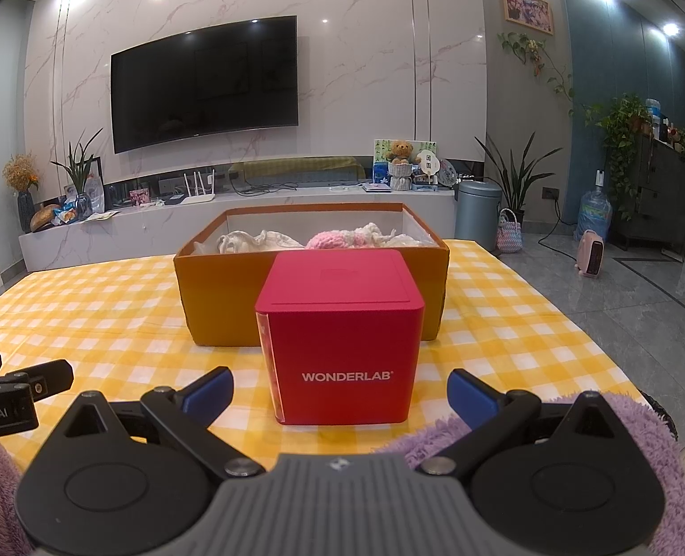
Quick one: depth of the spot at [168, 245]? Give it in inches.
71.8 in
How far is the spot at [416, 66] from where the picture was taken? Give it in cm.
172.0 cm
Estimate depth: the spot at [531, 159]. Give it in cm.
198.3 cm
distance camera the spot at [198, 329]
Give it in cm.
36.6 cm
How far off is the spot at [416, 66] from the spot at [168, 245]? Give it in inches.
73.5 in
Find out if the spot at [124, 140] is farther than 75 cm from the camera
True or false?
true
